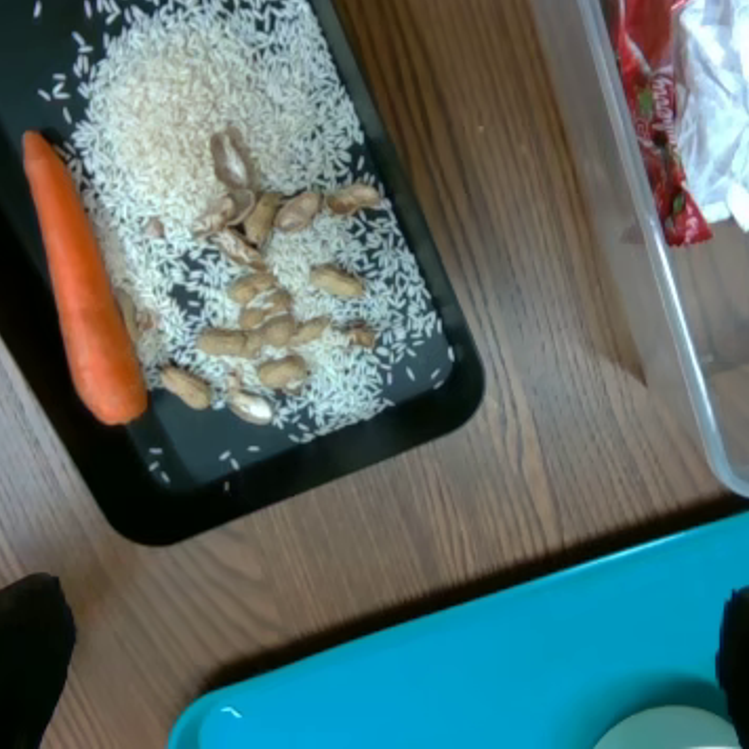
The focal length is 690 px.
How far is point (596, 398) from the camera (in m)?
0.35
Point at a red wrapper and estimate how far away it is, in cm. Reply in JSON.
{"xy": [655, 68], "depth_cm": 27.2}
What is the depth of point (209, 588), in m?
0.37
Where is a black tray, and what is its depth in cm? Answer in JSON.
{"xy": [165, 499], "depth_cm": 35.0}
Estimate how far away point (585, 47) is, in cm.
23.4
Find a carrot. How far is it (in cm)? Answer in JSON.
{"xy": [97, 348], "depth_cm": 30.7}
